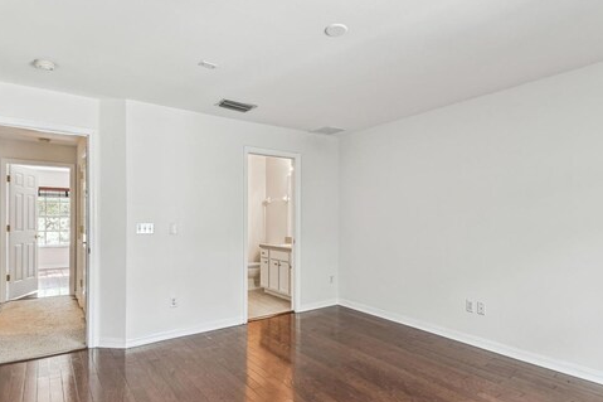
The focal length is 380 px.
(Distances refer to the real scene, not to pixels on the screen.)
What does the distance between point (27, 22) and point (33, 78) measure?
3.85 feet

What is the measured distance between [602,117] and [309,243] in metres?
3.57

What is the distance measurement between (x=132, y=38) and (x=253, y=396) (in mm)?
2687

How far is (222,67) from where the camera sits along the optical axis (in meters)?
3.16

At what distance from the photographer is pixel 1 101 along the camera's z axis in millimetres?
3582

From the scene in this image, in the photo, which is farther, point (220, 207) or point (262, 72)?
point (220, 207)

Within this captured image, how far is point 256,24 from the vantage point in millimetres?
2469

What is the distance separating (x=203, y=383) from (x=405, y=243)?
280 cm

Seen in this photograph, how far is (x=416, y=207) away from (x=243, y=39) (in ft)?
9.40

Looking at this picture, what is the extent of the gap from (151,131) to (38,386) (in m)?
2.53

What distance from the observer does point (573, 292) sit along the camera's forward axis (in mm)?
3112

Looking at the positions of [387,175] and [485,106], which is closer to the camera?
[485,106]

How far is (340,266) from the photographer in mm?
5674

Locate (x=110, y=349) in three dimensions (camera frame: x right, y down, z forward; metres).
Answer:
(-1.92, 1.50, 3.87)

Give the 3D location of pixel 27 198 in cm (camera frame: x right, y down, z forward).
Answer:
(-463, -3, 663)

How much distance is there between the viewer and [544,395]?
109 inches

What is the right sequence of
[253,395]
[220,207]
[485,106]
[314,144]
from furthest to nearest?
[314,144] → [220,207] → [485,106] → [253,395]

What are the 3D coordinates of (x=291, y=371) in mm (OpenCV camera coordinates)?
(-82, 1488, 3282)

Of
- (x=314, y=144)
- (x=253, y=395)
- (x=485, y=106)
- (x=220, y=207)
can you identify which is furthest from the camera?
(x=314, y=144)

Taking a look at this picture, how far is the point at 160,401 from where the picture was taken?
109 inches

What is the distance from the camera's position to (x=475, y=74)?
3276 mm

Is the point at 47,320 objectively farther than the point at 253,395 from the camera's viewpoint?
Yes

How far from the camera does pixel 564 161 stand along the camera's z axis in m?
3.23
